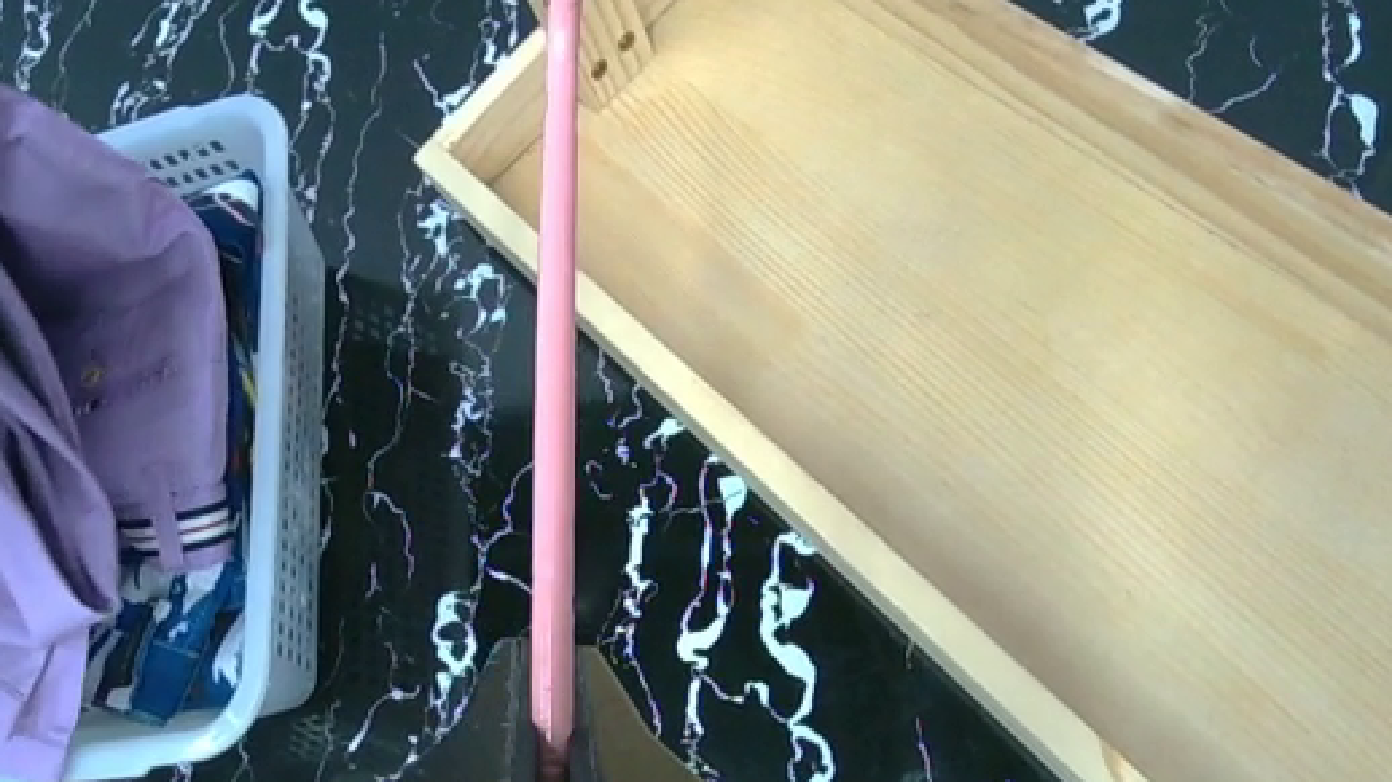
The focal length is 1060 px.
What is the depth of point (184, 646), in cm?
52.4
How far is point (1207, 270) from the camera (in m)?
0.456
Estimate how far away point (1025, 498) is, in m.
0.456
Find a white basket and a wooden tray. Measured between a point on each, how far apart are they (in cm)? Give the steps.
White basket: at (296, 361), depth ≈ 53.3 cm
Wooden tray: at (958, 337), depth ≈ 48.7 cm
Offset across the image ≈ 31.8 cm
Depth offset = 53.3 − 48.7 = 4.6 cm
Total distance = √(offset across the image² + depth offset²) = √(31.8² + 4.6²) = 32.1 cm
